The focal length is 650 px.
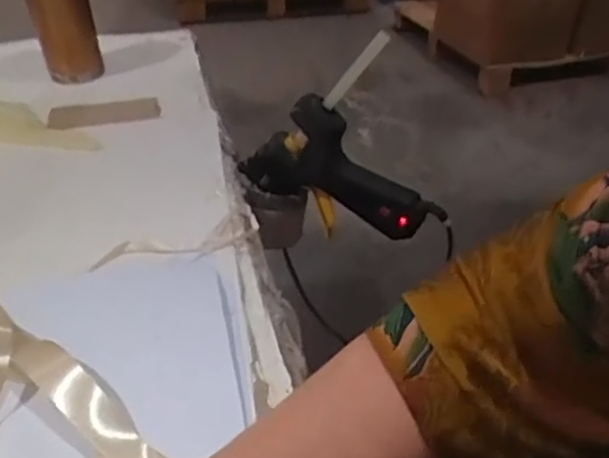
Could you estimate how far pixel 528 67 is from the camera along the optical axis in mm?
2682

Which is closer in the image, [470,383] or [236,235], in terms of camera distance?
[470,383]

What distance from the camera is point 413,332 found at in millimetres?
319

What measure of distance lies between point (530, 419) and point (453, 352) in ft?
0.163

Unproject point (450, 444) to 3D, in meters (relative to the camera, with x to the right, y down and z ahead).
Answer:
(0.072, 0.106, 0.317)

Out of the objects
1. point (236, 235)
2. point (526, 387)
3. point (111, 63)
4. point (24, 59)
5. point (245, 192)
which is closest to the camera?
point (526, 387)

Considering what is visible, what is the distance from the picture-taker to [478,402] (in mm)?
309

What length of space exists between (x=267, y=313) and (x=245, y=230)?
0.307 ft

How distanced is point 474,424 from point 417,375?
3.7 centimetres

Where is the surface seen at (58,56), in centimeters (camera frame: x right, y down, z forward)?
(-29.5, -20.7, 77.4)

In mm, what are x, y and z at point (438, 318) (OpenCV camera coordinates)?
(66, 44, 319)

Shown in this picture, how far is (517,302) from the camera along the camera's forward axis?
1.029 feet

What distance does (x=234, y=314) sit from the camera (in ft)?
1.493

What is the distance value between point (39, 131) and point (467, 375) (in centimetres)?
53.4

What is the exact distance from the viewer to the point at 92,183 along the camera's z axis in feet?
2.076

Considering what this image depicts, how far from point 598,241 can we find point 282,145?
1.277 feet

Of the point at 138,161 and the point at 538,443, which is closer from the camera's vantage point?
the point at 538,443

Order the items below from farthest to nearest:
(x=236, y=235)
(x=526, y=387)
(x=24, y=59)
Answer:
(x=24, y=59) → (x=236, y=235) → (x=526, y=387)

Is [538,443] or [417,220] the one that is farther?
[417,220]

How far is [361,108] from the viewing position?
257.4 cm

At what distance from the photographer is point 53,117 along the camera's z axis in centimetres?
73.5

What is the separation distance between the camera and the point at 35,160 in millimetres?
640

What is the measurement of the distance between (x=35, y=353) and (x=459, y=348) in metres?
0.261
